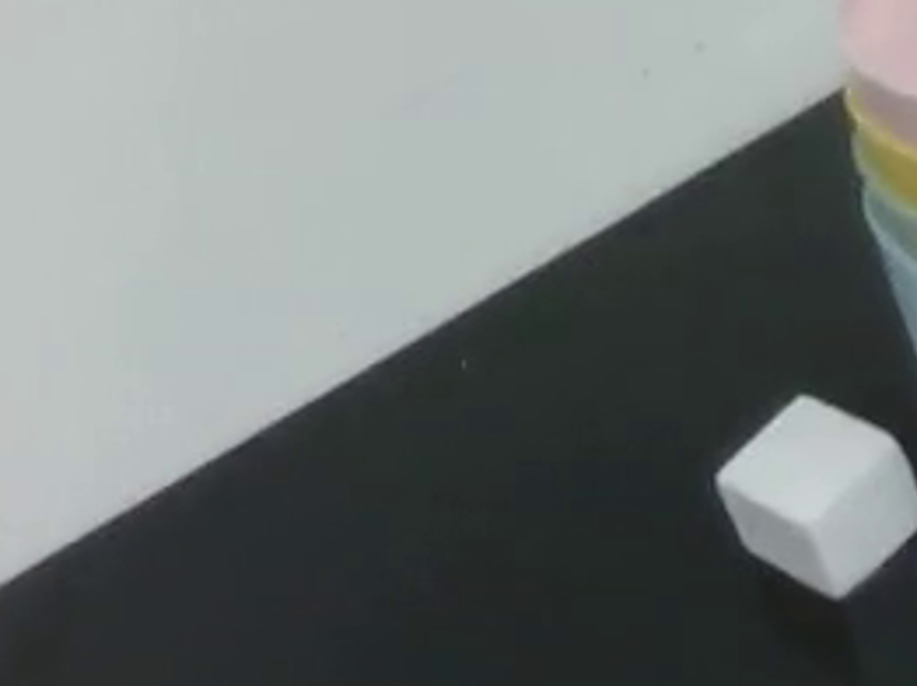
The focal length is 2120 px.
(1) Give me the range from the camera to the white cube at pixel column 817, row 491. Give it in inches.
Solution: I'd say 20.4 in.
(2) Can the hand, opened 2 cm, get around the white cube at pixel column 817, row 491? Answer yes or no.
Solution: No
